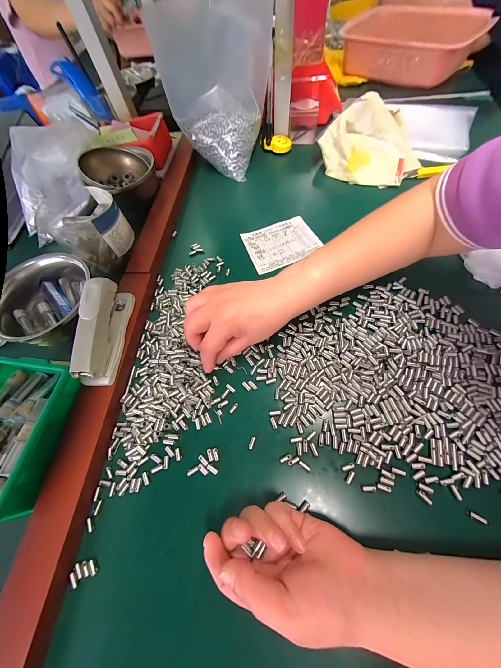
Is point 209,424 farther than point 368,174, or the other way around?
point 368,174

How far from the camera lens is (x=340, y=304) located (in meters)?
0.316

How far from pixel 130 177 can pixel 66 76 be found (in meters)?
0.233

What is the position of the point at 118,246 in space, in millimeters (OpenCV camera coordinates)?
(-195, -129, 344)

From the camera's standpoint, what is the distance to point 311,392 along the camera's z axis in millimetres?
269

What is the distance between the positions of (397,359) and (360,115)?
1.420 feet

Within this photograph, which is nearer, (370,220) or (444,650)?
(444,650)

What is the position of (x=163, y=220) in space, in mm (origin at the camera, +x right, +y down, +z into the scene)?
(-152, -199, 410)

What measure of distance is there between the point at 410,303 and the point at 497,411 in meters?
0.144

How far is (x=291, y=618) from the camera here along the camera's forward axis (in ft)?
0.491

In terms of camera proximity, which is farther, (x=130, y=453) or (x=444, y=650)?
(x=130, y=453)

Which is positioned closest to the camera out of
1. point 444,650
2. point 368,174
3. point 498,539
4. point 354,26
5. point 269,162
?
point 444,650

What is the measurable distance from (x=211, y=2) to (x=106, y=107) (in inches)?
11.76

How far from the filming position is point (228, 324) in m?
0.233

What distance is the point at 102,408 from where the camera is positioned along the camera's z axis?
267 mm

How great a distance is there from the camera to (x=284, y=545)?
0.175 m

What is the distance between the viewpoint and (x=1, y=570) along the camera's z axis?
0.225 metres

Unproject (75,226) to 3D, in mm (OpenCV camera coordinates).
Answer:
(-259, -160, 346)

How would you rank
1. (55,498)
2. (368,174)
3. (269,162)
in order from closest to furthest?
(55,498)
(368,174)
(269,162)

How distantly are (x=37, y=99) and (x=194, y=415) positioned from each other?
0.799 meters

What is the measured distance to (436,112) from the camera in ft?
1.521

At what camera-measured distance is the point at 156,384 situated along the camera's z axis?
281 mm

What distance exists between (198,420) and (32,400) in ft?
0.569
